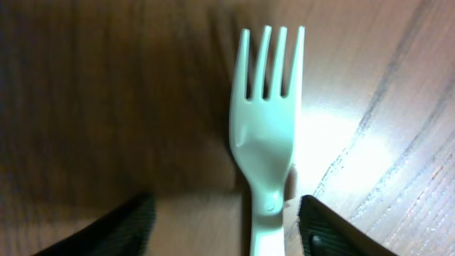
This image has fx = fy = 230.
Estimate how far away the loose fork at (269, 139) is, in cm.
8.8
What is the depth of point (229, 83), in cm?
8.2
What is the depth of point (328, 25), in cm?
7.8
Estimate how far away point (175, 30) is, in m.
0.07
